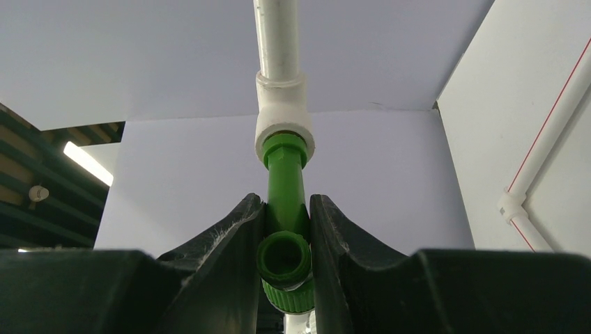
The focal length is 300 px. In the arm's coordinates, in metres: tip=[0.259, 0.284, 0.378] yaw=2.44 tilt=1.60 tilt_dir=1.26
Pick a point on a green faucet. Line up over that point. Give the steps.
Green faucet: pixel (285, 209)
Where the gripper would land: right of the image
Error right in the image ~ -0.014 m
Error up in the image ~ 0.006 m
Image right, in the arm's axes = (cos(yaw), sin(yaw)) = (cos(2.44), sin(2.44)) = (-0.764, 0.645)
Image up, in the arm's axes = (-sin(yaw), cos(yaw)) = (-0.645, -0.764)
Move = error right * image right + error up * image up = -0.014 * (-0.764, 0.645) + 0.006 * (-0.645, -0.764) = (0.007, -0.014) m
Target = tip + move = (0.259, 0.284) + (0.007, -0.014) = (0.266, 0.270) m
Distance to move = sqrt(0.007**2 + (-0.014)**2) = 0.016 m
Lined up before the move (within 0.02 m)? 0.016 < 0.02, so yes
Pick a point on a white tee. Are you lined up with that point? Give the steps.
White tee: pixel (283, 118)
Where the gripper would land: right of the image
Error right in the image ~ 0.013 m, after correcting for the viewing angle (in raw pixels, the point is left of the landing spot)
Error up in the image ~ -0.053 m
Image right, in the arm's axes = (cos(yaw), sin(yaw)) = (cos(2.44), sin(2.44)) = (-0.764, 0.645)
Image up, in the arm's axes = (-sin(yaw), cos(yaw)) = (-0.645, -0.764)
Move = error right * image right + error up * image up = 0.013 * (-0.764, 0.645) + (-0.053) * (-0.645, -0.764) = (0.024, 0.049) m
Target = tip + move = (0.259, 0.284) + (0.024, 0.049) = (0.283, 0.333) m
Distance to move = sqrt(0.024**2 + 0.049**2) = 0.055 m
Lined up (within 0.02 m)? 0.055 >= 0.02, so no
